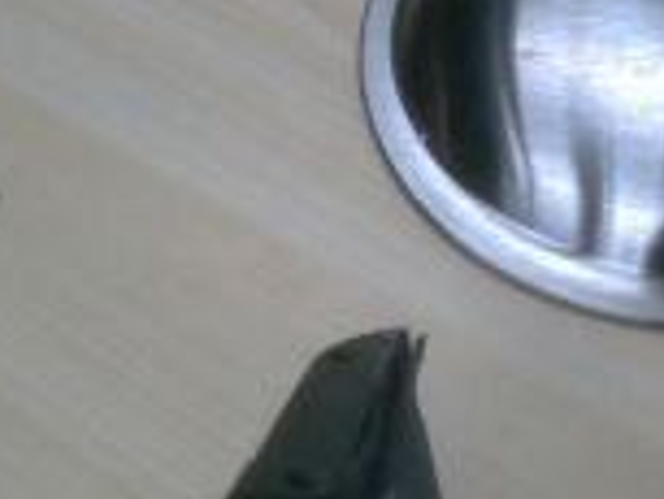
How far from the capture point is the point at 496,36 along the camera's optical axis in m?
0.200

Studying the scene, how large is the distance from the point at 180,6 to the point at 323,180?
2.53 inches

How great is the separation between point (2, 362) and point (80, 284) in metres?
0.021

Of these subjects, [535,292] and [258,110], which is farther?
[258,110]

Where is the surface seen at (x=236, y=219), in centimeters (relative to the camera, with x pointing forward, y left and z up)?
(19.8, 1.8, 0.6)

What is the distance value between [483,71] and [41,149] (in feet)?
0.319

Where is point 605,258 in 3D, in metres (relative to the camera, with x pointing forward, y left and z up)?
(0.168, -0.050, -0.001)

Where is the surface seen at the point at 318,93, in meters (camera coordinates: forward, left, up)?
(0.210, 0.002, 0.033)

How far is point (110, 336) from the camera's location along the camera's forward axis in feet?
0.627

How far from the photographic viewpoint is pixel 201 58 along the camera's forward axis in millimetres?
224

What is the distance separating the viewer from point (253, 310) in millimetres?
186

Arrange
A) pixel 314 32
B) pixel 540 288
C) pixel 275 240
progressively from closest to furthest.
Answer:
pixel 540 288 → pixel 275 240 → pixel 314 32

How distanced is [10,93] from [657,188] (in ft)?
0.479

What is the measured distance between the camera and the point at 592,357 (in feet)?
0.532

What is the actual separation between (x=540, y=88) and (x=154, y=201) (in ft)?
0.271

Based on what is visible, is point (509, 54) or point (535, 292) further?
point (509, 54)

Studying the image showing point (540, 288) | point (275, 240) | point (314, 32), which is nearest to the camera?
point (540, 288)

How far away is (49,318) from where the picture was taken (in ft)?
0.646

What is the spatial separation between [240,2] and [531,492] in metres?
0.135

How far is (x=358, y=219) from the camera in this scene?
190 mm

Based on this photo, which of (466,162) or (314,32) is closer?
(466,162)

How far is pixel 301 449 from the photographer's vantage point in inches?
3.11

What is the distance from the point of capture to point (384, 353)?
0.321ft
